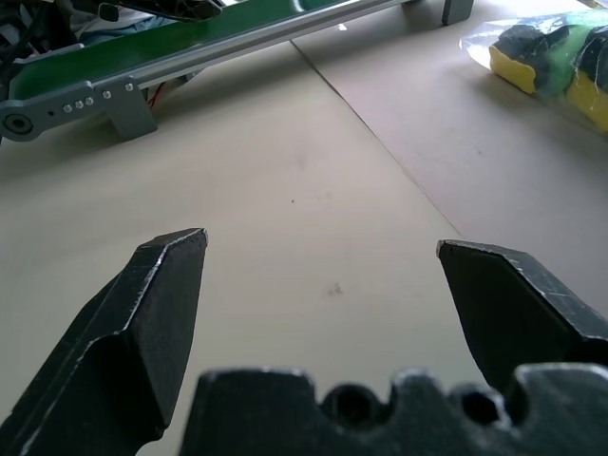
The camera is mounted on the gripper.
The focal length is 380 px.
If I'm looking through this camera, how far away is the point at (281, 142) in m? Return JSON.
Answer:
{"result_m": 0.37}
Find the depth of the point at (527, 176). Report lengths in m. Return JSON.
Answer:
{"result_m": 0.31}
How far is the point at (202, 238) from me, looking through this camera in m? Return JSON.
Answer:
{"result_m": 0.10}
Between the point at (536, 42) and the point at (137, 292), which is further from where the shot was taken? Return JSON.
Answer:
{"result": "point at (536, 42)"}
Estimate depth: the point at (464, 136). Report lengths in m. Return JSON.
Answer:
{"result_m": 0.36}
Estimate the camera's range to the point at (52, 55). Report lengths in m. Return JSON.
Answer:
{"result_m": 0.39}
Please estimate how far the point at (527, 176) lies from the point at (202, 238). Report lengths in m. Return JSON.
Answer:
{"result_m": 0.31}
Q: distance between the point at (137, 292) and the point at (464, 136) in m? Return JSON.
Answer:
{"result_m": 0.36}
